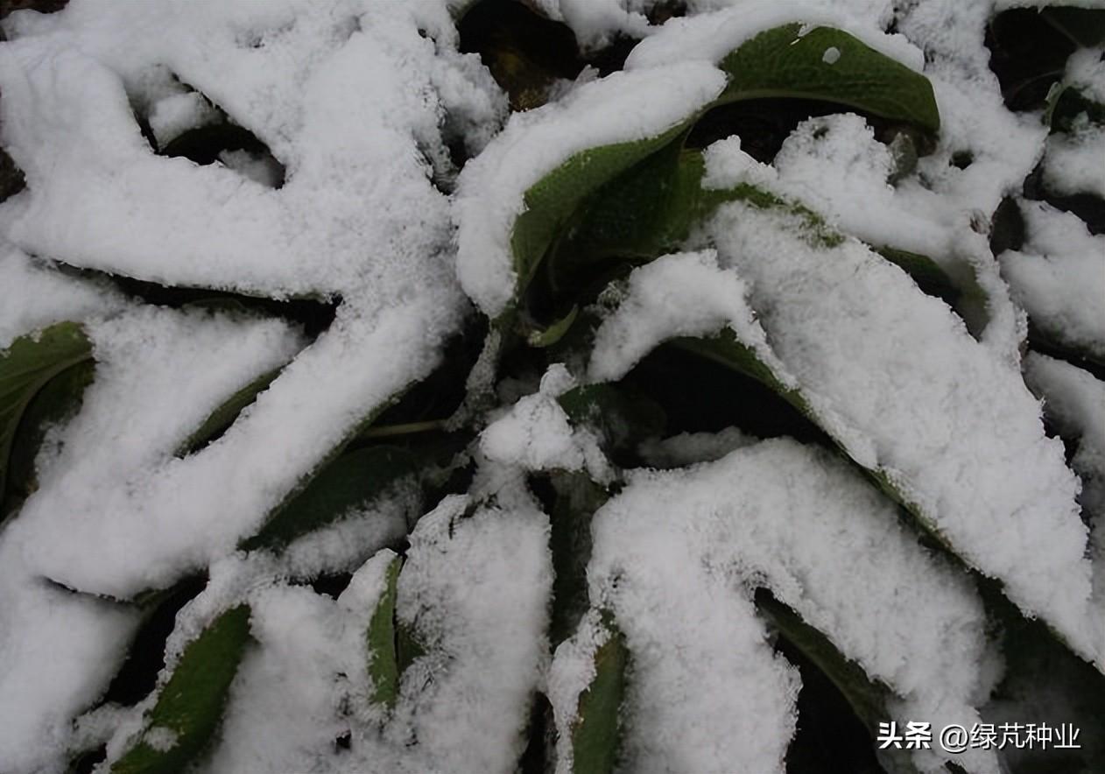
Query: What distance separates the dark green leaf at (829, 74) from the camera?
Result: 24.2 in
